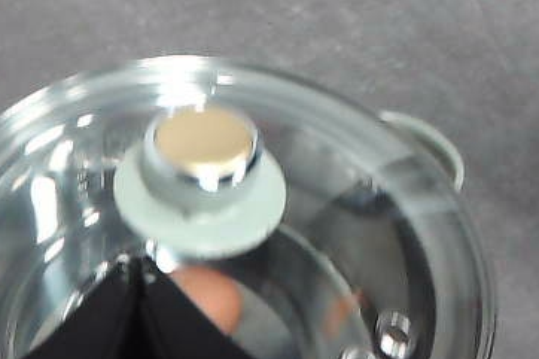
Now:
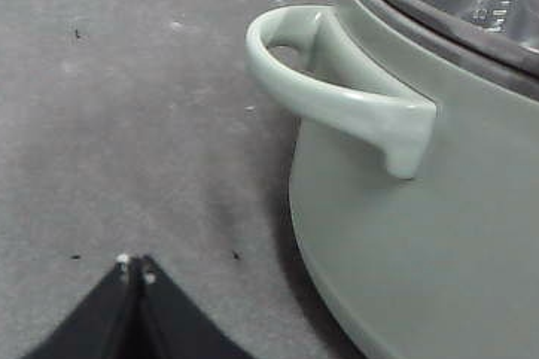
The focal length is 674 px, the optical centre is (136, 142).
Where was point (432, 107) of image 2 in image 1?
out of view
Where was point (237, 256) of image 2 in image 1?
out of view
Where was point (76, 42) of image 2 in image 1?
out of view
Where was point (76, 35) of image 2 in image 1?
out of view
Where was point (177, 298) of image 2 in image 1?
on the gripper
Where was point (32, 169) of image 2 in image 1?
out of view
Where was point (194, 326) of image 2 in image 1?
on the gripper
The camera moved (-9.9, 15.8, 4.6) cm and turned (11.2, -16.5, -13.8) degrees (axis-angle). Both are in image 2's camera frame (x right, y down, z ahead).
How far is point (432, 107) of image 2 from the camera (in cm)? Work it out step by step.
Same point in image 1: out of view, so can't triangulate
Estimated depth ≈ 18.2 cm
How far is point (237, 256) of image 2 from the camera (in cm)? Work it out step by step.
Same point in image 1: out of view, so can't triangulate
Estimated depth ≈ 30.8 cm
